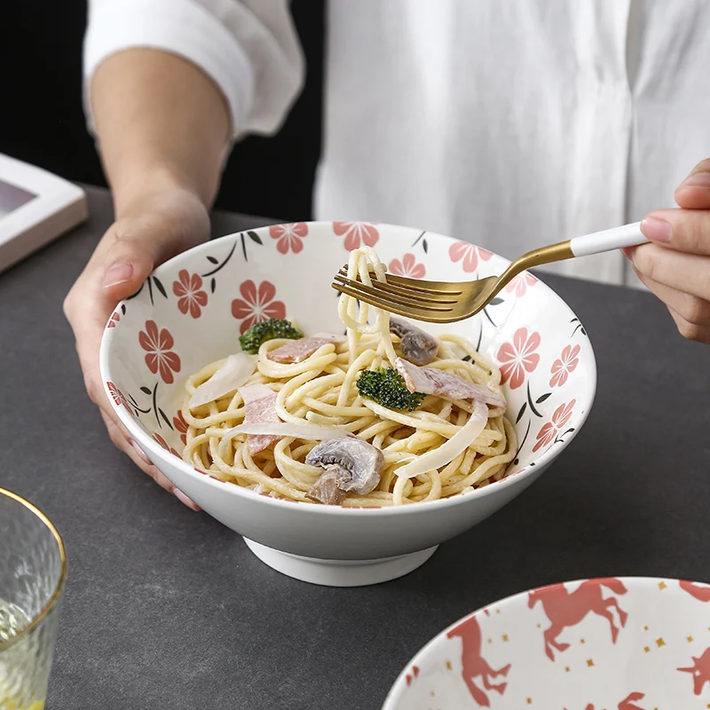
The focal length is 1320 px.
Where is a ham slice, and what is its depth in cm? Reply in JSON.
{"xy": [445, 384], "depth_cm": 58.5}
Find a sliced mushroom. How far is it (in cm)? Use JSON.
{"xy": [344, 469], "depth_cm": 55.1}
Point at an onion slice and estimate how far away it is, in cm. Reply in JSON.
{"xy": [287, 430], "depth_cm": 56.7}
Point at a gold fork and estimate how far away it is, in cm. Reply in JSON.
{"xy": [481, 288], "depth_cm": 59.1}
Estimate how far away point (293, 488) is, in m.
0.557
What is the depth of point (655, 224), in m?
0.512
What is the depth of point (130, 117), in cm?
77.1
